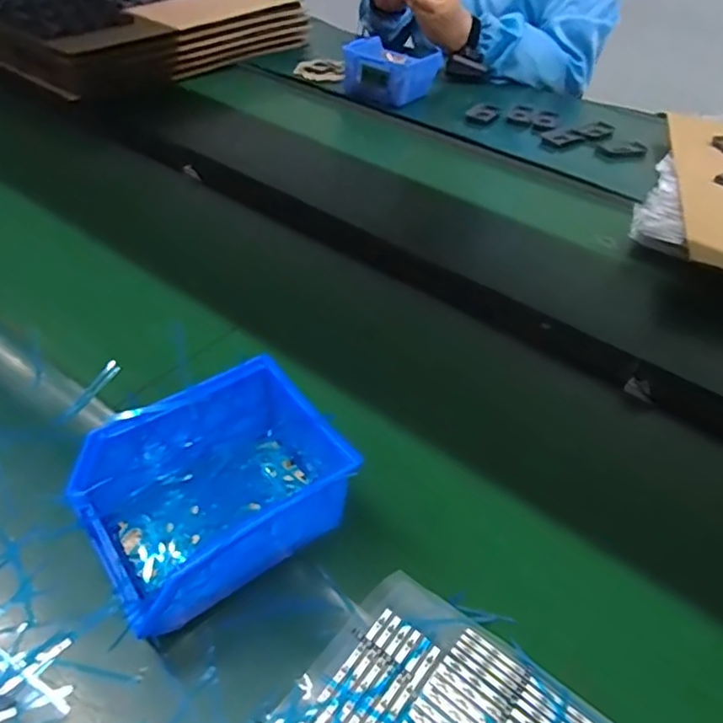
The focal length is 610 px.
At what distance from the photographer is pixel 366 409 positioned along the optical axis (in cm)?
74.8

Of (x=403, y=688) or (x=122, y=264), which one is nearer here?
(x=403, y=688)

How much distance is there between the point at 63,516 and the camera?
0.382 meters

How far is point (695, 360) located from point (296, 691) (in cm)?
56.4

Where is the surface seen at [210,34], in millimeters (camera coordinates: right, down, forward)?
(-247, -534, 991)

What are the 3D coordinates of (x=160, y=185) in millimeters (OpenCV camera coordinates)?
(-273, -238, 824)

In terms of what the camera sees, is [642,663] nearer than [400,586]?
No

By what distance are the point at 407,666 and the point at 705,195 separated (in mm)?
661

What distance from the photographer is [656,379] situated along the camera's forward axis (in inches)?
19.78

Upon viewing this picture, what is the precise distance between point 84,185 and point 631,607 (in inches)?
35.71

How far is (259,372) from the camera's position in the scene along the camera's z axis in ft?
1.283

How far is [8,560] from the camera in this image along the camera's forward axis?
1.186ft

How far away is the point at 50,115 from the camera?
0.961 metres

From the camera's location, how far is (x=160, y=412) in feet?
1.186

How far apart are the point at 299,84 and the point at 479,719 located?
3.199ft

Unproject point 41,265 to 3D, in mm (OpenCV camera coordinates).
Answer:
(-403, -122, 765)

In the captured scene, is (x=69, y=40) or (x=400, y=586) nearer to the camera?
(x=400, y=586)

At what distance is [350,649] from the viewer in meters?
0.330

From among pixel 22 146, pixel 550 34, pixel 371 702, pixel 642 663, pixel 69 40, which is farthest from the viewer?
pixel 550 34

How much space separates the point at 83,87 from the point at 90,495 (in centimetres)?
77.5

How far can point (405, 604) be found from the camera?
1.151 feet

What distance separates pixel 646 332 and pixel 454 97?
652 millimetres

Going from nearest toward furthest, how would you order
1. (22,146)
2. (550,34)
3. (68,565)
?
(68,565), (22,146), (550,34)
